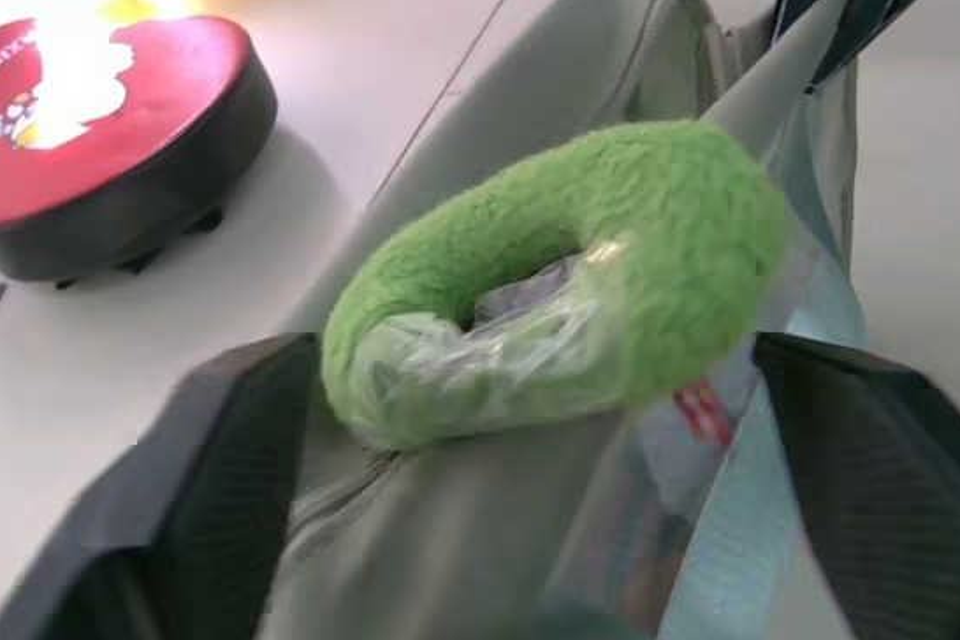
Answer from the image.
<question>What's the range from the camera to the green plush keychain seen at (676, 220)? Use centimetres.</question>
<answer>7.8 centimetres</answer>
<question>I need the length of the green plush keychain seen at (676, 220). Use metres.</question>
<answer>0.064 metres</answer>
